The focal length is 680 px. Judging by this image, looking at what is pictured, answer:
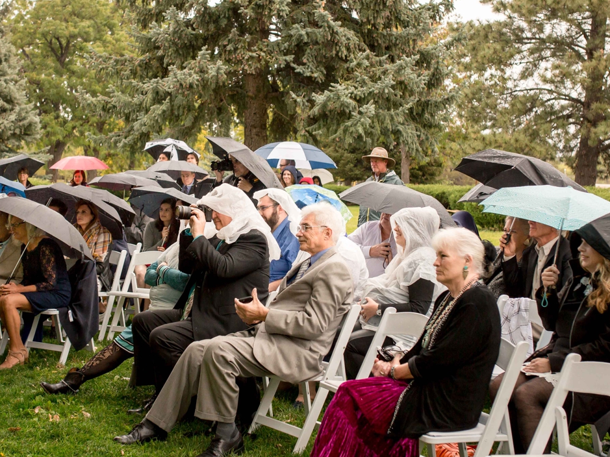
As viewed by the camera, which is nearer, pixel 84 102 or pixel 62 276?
pixel 62 276

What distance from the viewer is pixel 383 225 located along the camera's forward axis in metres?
6.24

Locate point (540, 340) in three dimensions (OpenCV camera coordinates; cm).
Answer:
(147, 70, 443)

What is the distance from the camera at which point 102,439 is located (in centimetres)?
438

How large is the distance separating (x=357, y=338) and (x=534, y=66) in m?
23.5

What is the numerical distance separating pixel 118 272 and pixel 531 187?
157 inches

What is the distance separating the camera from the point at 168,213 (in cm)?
749

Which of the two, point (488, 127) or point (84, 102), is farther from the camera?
point (488, 127)

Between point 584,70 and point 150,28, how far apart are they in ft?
50.0

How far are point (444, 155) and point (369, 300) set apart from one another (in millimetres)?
30062

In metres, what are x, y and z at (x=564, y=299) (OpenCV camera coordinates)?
(1.53, 0.42, 4.21)

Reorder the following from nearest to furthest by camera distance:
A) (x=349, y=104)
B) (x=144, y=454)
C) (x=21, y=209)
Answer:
1. (x=144, y=454)
2. (x=21, y=209)
3. (x=349, y=104)

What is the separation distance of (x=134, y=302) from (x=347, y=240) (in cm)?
321

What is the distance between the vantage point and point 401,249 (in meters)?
5.32

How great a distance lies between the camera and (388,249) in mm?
6001

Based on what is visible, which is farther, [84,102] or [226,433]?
[84,102]

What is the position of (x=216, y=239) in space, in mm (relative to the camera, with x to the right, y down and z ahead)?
(-657, 78, 4991)

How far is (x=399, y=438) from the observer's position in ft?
11.4

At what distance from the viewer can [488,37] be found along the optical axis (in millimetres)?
26226

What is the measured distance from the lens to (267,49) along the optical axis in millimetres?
15891

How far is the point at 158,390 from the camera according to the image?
4963 millimetres

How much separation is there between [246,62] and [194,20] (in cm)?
163

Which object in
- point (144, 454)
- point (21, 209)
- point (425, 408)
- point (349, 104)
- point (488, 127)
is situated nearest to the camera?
point (425, 408)
